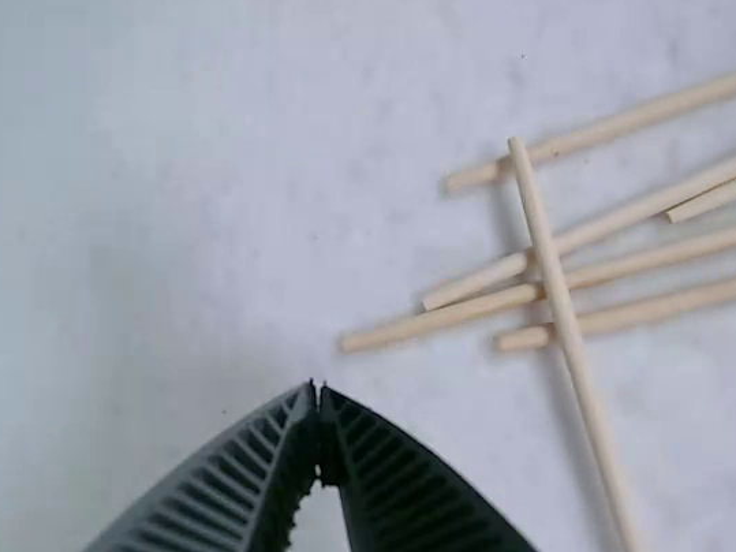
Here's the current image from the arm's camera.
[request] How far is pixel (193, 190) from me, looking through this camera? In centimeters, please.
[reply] ~20.1 cm.
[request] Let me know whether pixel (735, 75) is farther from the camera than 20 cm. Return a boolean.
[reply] False
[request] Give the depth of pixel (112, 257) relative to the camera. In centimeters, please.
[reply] ~20.3 cm.
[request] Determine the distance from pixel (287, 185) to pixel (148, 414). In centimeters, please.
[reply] ~8.2 cm.
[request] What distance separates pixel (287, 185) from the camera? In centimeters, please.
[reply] ~19.3 cm.
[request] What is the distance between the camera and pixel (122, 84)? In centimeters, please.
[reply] ~22.0 cm.
